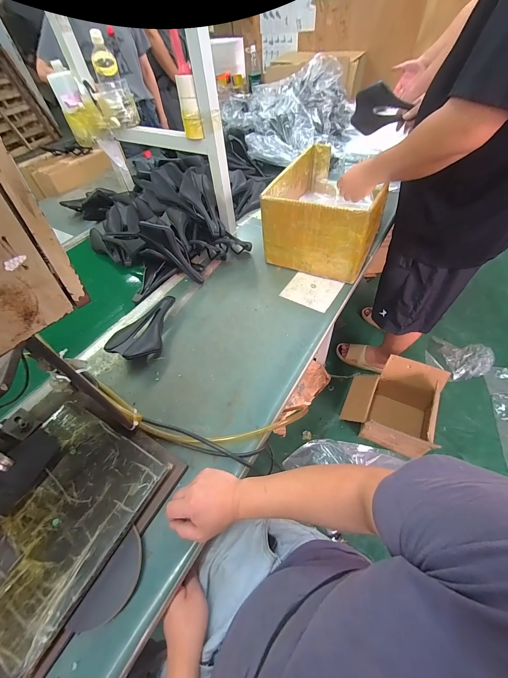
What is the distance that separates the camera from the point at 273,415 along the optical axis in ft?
1.914

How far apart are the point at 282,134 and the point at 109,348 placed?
1359mm

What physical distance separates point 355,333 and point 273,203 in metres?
1.048

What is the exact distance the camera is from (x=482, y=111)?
47.4 cm

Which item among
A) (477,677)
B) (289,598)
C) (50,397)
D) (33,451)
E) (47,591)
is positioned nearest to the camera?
(477,677)

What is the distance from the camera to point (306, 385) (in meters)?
1.329

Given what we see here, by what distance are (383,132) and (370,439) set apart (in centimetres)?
140.3

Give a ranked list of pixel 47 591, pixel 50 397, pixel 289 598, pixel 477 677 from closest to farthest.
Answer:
1. pixel 477 677
2. pixel 289 598
3. pixel 47 591
4. pixel 50 397

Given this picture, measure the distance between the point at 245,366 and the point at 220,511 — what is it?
0.313 m

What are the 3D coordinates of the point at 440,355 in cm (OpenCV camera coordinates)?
(102.6, 9.3, 147.1)

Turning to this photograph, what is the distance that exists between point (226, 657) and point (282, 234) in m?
0.849

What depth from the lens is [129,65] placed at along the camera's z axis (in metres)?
1.400

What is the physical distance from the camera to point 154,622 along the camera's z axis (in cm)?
40.5

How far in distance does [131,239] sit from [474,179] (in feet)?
3.251

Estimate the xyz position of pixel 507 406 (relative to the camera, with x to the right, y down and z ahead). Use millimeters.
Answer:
(1208, 323, 1274)

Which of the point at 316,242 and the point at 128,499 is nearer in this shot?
the point at 128,499

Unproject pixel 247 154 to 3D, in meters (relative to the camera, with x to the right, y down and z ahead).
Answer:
(-0.032, -0.853, 1.239)

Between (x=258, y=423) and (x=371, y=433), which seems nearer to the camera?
(x=258, y=423)

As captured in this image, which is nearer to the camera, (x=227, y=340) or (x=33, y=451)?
(x=33, y=451)

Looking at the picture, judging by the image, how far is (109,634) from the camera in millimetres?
392

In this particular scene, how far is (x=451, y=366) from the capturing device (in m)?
1.418

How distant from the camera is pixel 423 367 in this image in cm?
113.4

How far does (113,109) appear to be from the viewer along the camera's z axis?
0.905 metres
